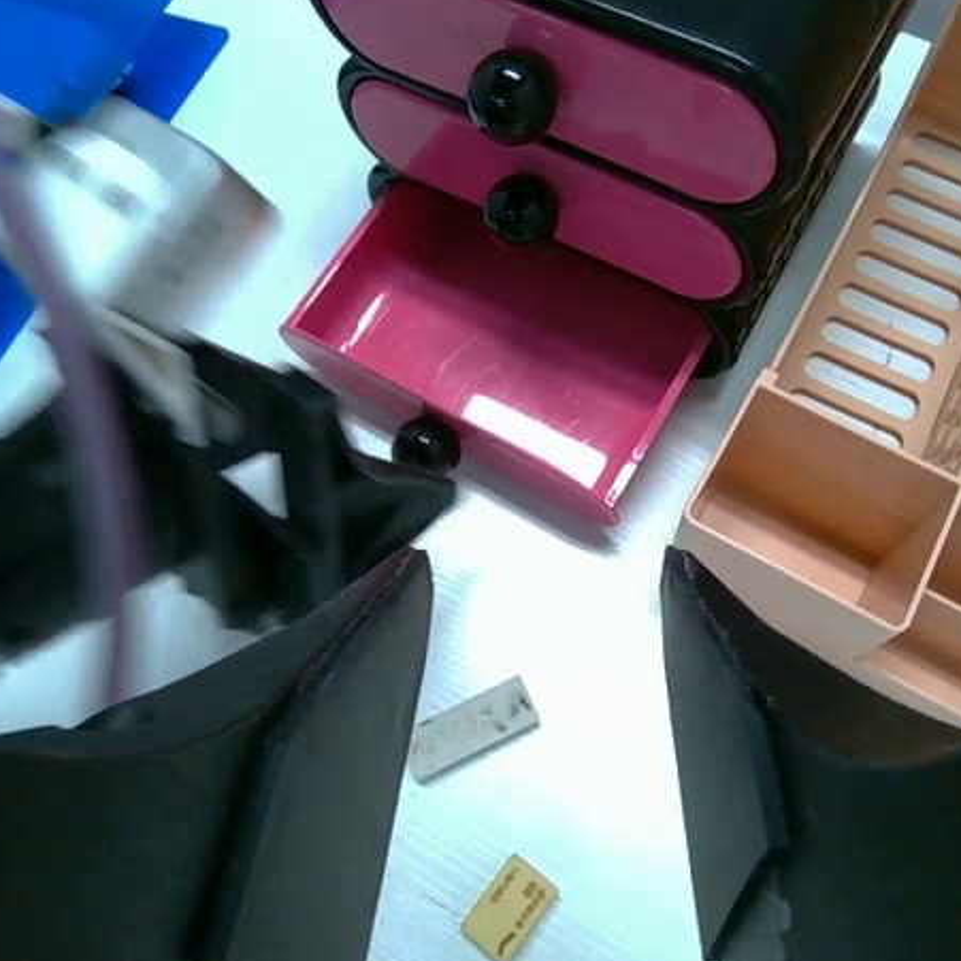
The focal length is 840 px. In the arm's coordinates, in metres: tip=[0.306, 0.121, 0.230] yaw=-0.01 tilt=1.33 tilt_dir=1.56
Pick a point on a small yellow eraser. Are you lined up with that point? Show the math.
Small yellow eraser: at (520, 896)
Spot straight below the gripper: (560, 742)
Gap right in the picture ≈ -0.013 m
Gap up in the picture ≈ -0.057 m
Picture right, in the arm's axes = (cos(yaw), sin(yaw)) = (cos(-0.01), sin(-0.01)) = (1.000, -0.010)
Picture up, in the arm's axes = (-sin(yaw), cos(yaw)) = (0.010, 1.000)
Move = gap right × picture right + gap up × picture up = -0.013 × (1.000, -0.010) + (-0.057) × (0.010, 1.000) = (-0.014, -0.057) m
New position = tip + move = (0.306, 0.121) + (-0.014, -0.057) = (0.292, 0.064) m
Distance to move = √((-0.014)² + (-0.057)²) = 0.059 m
Lined up (within 0.02 m)? 0.059 ≥ 0.02, so no
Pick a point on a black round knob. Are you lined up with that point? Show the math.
Black round knob: at (510, 96)
Spot straight below the gripper: (560, 742)
Gap right in the picture ≈ -0.017 m
Gap up in the picture ≈ 0.182 m
Picture right, in the arm's axes = (cos(yaw), sin(yaw)) = (cos(-0.01), sin(-0.01)) = (1.000, -0.010)
Picture up, in the arm's axes = (-sin(yaw), cos(yaw)) = (0.010, 1.000)
Move = gap right × picture right + gap up × picture up = -0.017 × (1.000, -0.010) + 0.182 × (0.010, 1.000) = (-0.015, 0.182) m
New position = tip + move = (0.306, 0.121) + (-0.015, 0.182) = (0.291, 0.303) m
Distance to move = √((-0.015)² + 0.182²) = 0.183 m
Lined up (within 0.02 m)? 0.183 ≥ 0.02, so no
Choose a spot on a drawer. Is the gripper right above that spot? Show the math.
Drawer: at (540, 192)
Spot straight below the gripper: (560, 742)
Gap right in the picture ≈ -0.009 m
Gap up in the picture ≈ 0.192 m
Picture right, in the arm's axes = (cos(yaw), sin(yaw)) = (cos(-0.01), sin(-0.01)) = (1.000, -0.010)
Picture up, in the arm's axes = (-sin(yaw), cos(yaw)) = (0.010, 1.000)
Move = gap right × picture right + gap up × picture up = -0.009 × (1.000, -0.010) + 0.192 × (0.010, 1.000) = (-0.007, 0.192) m
New position = tip + move = (0.306, 0.121) + (-0.007, 0.192) = (0.299, 0.313) m
Distance to move = √((-0.007)² + 0.192²) = 0.192 m
Lined up (within 0.02 m)? 0.192 ≥ 0.02, so no
